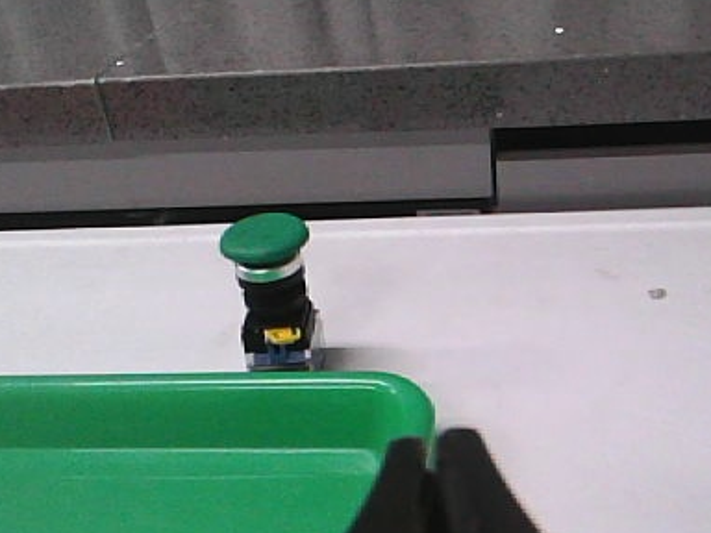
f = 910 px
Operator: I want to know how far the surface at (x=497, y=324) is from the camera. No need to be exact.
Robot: Estimated at 18 in.
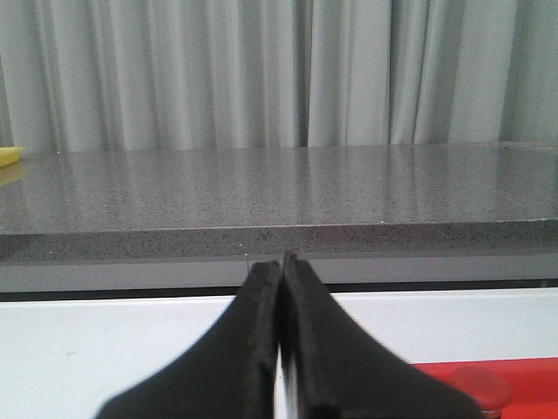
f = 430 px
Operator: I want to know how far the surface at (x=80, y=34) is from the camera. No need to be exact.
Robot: Estimated at 41 in.
